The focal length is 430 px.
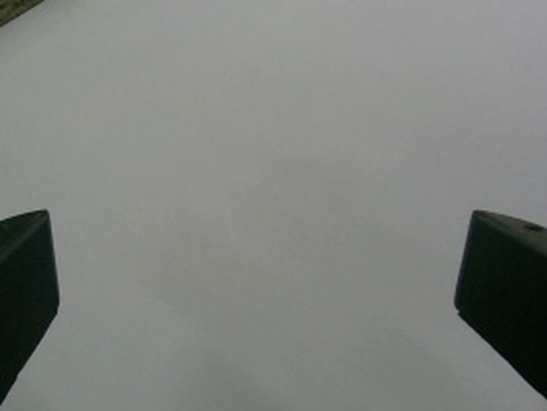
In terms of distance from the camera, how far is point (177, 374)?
0.20 metres

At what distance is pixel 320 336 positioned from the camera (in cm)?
20.4

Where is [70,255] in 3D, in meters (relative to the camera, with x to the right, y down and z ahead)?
(-0.115, 0.028, 0.232)

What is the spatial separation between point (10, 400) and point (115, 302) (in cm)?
6.5

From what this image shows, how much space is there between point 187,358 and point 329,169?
0.13m

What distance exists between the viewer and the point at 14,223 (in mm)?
80

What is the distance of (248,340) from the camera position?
0.20m

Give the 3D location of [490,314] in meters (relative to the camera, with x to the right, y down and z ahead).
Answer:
(0.043, 0.022, 0.093)

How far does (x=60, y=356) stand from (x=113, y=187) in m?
0.10

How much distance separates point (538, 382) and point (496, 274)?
0.77 inches

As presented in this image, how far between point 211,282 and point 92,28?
0.901 feet

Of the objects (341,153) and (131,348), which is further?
(341,153)

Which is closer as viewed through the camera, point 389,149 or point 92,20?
point 389,149

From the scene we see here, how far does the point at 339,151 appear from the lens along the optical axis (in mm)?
269

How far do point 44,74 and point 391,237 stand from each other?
29.1cm

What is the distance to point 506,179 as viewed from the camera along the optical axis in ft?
0.83

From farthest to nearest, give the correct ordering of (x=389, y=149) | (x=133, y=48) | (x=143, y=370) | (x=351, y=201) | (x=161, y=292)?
(x=133, y=48)
(x=389, y=149)
(x=351, y=201)
(x=161, y=292)
(x=143, y=370)

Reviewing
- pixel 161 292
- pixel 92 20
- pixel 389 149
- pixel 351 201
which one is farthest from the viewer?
pixel 92 20

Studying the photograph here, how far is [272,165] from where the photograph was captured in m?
0.26

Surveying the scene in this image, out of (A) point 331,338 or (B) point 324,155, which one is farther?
(B) point 324,155

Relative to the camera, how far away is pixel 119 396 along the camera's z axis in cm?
18.9

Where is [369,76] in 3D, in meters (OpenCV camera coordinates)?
(0.065, -0.088, 0.307)

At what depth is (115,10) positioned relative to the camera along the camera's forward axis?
377 millimetres
